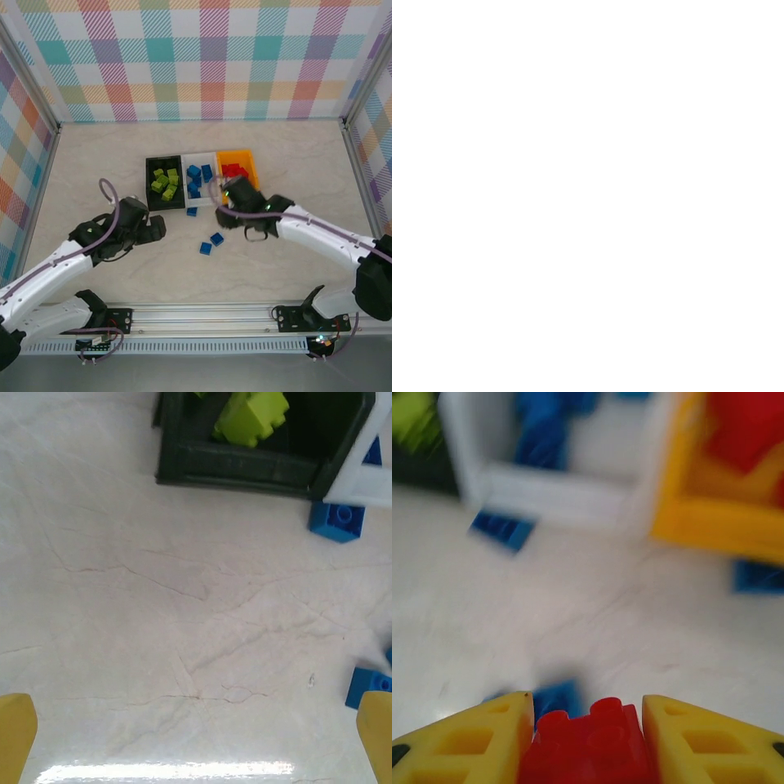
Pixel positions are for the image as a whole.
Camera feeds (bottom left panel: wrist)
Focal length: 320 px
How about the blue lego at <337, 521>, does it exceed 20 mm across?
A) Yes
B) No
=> A)
